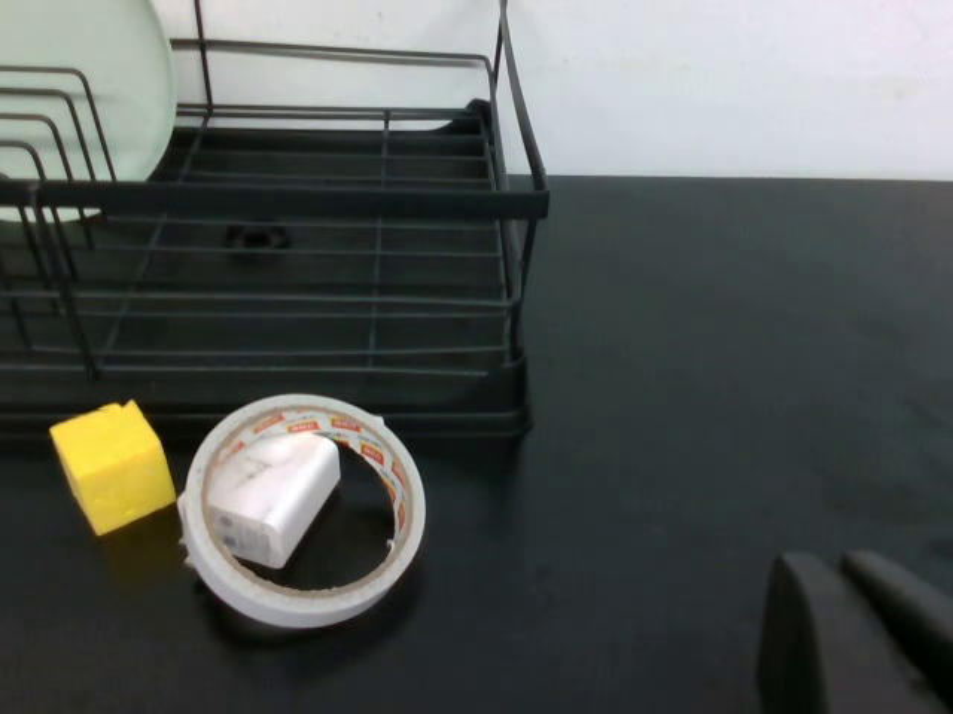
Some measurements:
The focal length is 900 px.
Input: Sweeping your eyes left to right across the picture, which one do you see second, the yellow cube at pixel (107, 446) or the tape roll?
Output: the tape roll
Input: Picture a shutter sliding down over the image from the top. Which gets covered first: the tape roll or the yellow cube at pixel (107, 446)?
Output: the yellow cube
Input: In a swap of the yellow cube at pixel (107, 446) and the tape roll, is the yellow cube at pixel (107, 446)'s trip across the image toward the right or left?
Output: right
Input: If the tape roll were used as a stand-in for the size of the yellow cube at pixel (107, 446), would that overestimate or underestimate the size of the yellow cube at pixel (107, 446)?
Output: overestimate
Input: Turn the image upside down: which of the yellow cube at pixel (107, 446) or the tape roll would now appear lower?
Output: the yellow cube
